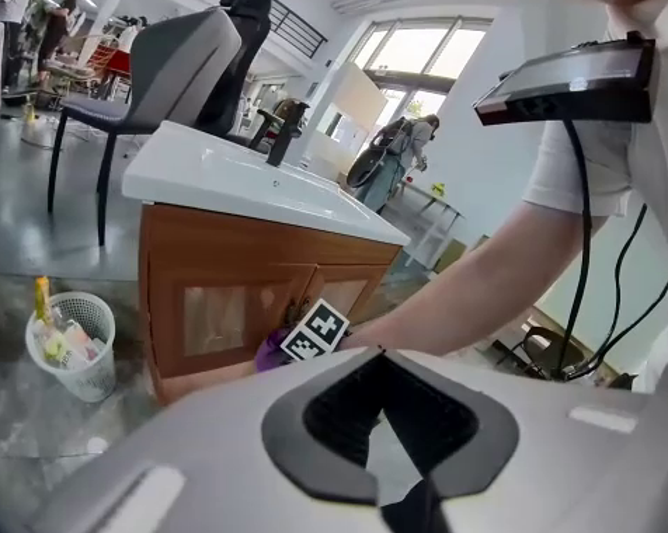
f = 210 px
Operator: The point at (256, 247) closer than 20 centimetres to the lens? Write 1 for yes and 0 for no.
Robot: 0
Operator: Taking the point at (406, 295) as the closer one, how much farther is the point at (414, 69)? A rough figure will do.
Robot: 110 centimetres
Operator: Could you tell me how far apart the point at (256, 247) and the point at (406, 295) really are? A rough figure will do.
Robot: 162 centimetres
Operator: Seen from the camera, which is farther off, the point at (441, 233) or the point at (400, 246)?
Robot: the point at (441, 233)
Operator: Compared with the point at (389, 94), is the point at (490, 72) closer to the camera? Write 1 for yes and 0 for no.
Robot: 1
